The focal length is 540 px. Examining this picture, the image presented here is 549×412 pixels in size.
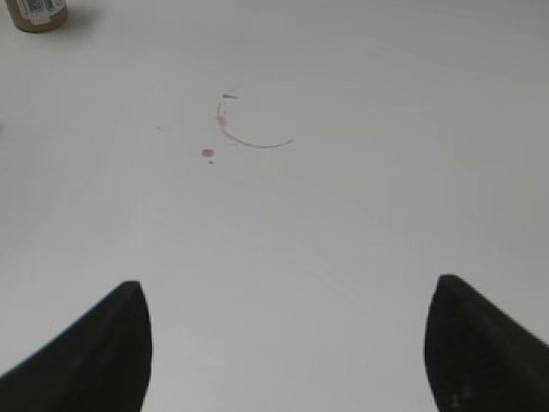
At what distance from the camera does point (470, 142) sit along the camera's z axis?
46.0 cm

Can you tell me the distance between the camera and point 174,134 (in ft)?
1.48

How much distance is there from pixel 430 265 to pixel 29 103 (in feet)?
1.15

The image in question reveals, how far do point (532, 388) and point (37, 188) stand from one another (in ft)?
1.30

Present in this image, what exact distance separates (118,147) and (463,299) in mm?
378

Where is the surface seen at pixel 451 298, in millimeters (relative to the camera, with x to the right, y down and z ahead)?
(35, 18, 106)

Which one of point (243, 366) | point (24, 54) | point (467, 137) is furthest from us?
point (24, 54)

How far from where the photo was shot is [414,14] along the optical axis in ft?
1.90

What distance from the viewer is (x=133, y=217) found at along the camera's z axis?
399 mm

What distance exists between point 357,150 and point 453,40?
0.646ft

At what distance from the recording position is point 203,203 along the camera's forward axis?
409 millimetres

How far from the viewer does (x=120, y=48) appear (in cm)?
51.9

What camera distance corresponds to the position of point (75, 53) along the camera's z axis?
1.679 ft

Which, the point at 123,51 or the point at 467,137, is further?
the point at 123,51

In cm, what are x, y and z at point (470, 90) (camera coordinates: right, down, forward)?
(18.3, -10.8, 50.3)

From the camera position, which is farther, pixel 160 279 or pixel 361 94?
pixel 361 94

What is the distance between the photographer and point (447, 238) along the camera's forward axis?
1.301 feet

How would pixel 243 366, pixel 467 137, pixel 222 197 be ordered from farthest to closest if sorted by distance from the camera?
pixel 467 137
pixel 222 197
pixel 243 366

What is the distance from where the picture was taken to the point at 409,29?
1.838 ft

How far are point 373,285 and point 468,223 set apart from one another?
96 millimetres

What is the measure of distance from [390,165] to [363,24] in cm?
19.7

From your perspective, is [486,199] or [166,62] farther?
[166,62]

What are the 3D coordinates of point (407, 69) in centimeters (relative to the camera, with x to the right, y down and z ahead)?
(12.8, -13.1, 51.9)
